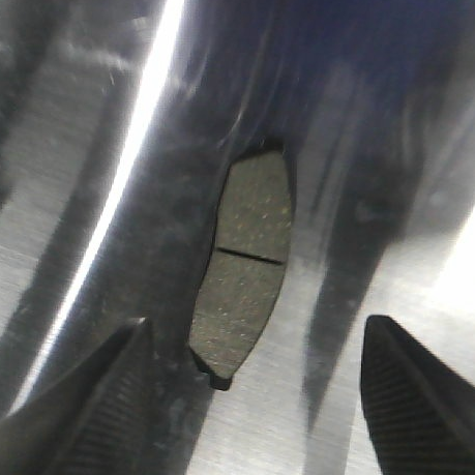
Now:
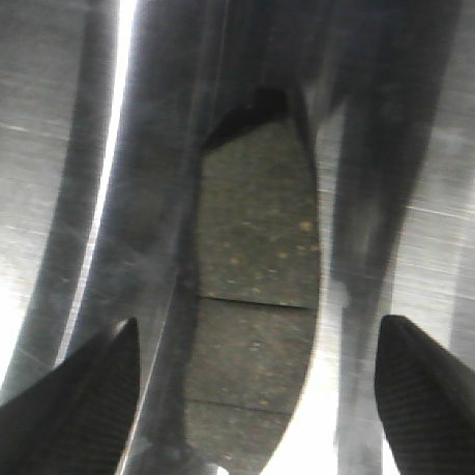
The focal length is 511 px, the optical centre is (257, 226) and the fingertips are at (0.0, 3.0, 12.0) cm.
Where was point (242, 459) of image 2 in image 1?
[223, 364]
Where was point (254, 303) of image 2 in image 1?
[246, 254]
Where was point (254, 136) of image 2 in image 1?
[262, 157]
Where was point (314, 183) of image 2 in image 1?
[292, 191]
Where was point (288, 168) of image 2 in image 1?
[278, 178]
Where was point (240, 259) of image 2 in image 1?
[243, 226]
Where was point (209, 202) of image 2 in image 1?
[230, 190]
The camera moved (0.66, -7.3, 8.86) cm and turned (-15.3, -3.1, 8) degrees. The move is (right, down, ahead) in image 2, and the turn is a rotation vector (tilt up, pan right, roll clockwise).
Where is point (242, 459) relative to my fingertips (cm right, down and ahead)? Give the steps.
In image 1: (223, 364)
Lens distortion: small
With the camera's turn undone = (223, 364) rotated by (15.3, 3.1, -8) degrees = (261, 226)
Parallax in y = 226 - 459 = -233 px
Pixels from centre = 226 - 226 = 0 px
Depth = (focal length * move down - pixels from centre * move ahead) / parallax = (511 * (-7.3) - 0 * 8.86) / (-233) = (-3730.3 - 0) / (-233) = -3730.3 / (-233) = 16.0 cm
Right of the camera = (x - centre x) * depth / focal length = (242 - 257) * 16.0 / 511 = -0.5 cm
Down from the camera = (y - centre y) * depth / focal length = (459 - 226) * 16.0 / 511 = 7.3 cm
From the fingertips = (right, down, depth) - fingertips = (-0.5, 7.3, 16.0) - (0.0, 3.0, 12.0) = (-0.5, 4.3, 4.0) cm
Between the fingers? no
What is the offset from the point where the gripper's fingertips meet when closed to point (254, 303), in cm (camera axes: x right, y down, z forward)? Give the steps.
In image 1: (246, 254)
Lens distortion: small
With the camera's turn undone = (246, 254) rotated by (15.3, 3.1, -8) degrees = (268, 116)
Parallax in y = 116 - 303 = -187 px
Pixels from centre = 116 - 226 = -110 px
Depth = (focal length * move down - pixels from centre * move ahead) / parallax = (511 * (-7.3) - (-110) * 8.86) / (-187) = (-3730.3 - (-974.6)) / (-187) = -2755.7 / (-187) = 14.7 cm
Right of the camera = (x - centre x) * depth / focal length = (254 - 257) * 14.7 / 511 = -0.1 cm
Down from the camera = (y - centre y) * depth / focal length = (303 - 226) * 14.7 / 511 = 2.2 cm
From the fingertips = (right, down, depth) - fingertips = (-0.1, 2.2, 14.7) - (0.0, 3.0, 12.0) = (-0.1, -0.8, 2.7) cm
Between the fingers? no
